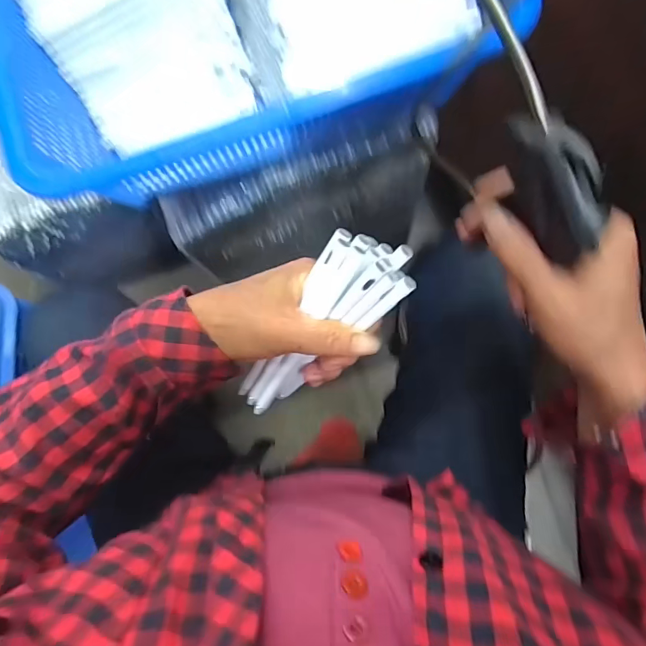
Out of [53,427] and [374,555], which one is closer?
[374,555]

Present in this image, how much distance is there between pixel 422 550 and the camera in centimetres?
22.8

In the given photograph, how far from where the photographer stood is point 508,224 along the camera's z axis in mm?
228

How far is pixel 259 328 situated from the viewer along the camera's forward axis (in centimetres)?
25.0

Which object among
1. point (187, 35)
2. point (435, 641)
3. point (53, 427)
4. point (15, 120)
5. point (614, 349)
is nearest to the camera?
point (435, 641)

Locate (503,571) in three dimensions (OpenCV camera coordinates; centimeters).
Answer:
(9.6, 13.3, 23.0)

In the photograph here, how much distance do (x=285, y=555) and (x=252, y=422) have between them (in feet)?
1.964

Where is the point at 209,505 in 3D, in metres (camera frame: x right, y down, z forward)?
(-0.068, 0.109, 0.257)

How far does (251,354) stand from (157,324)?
5.9cm

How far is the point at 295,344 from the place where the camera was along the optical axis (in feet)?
0.825

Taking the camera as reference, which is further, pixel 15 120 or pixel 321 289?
pixel 15 120

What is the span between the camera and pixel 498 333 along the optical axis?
0.374 m

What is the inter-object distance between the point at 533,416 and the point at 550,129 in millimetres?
250

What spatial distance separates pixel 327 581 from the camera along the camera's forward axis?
0.706 feet

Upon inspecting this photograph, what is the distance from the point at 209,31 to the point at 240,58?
0.046 m

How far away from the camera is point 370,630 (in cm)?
19.3

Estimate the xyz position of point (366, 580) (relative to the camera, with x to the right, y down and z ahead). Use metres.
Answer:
(0.021, 0.128, 0.215)

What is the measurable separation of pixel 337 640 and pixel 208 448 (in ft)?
1.240

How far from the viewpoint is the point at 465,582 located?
211 millimetres

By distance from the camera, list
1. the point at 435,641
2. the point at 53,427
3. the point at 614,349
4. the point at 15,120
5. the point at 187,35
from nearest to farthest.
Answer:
the point at 435,641
the point at 614,349
the point at 53,427
the point at 15,120
the point at 187,35

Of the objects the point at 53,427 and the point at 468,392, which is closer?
the point at 53,427

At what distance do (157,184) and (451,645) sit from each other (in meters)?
0.402

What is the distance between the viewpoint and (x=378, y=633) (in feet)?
0.629
